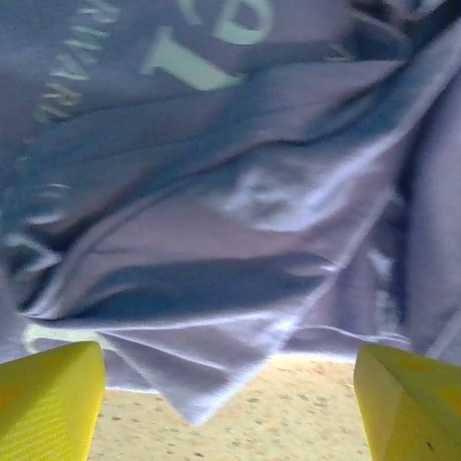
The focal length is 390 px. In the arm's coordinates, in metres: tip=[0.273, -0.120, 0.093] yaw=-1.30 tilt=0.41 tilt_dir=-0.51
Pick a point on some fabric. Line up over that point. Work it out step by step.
Fabric: pixel (211, 179)
Spot straight below the gripper: (190, 294)
Gap right in the picture: about 0.007 m
Gap up in the picture: about 0.041 m
Picture right, in the arm's axes = (cos(yaw), sin(yaw)) = (cos(-1.30), sin(-1.30)) = (0.267, -0.964)
Picture up, in the arm's axes = (-sin(yaw), cos(yaw)) = (0.964, 0.267)
Move = gap right * picture right + gap up * picture up = 0.007 * (0.267, -0.964) + 0.041 * (0.964, 0.267) = (0.041, 0.004) m
New position = tip + move = (0.273, -0.120) + (0.041, 0.004) = (0.314, -0.116) m
Length of the move = sqrt(0.041^2 + 0.004^2) = 0.041 m
Lined up before the move (within 0.02 m)? 0.041 >= 0.02, so no
